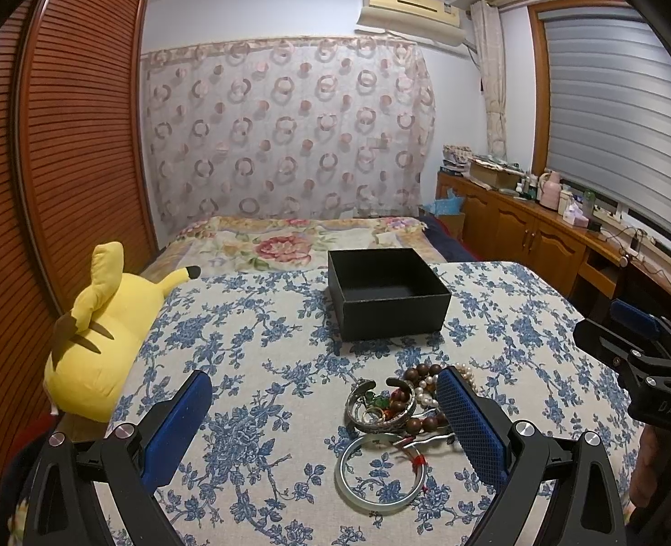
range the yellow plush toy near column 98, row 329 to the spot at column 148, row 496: 0.59 m.
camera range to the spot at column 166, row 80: 1.49 m.
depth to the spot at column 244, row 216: 2.15 m.
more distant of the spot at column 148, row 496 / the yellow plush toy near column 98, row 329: The yellow plush toy near column 98, row 329.
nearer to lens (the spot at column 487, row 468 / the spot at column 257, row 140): The spot at column 487, row 468.
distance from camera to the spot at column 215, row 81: 1.61 m.
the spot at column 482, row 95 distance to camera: 1.91 m.
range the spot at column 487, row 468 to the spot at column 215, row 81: 2.37 m.
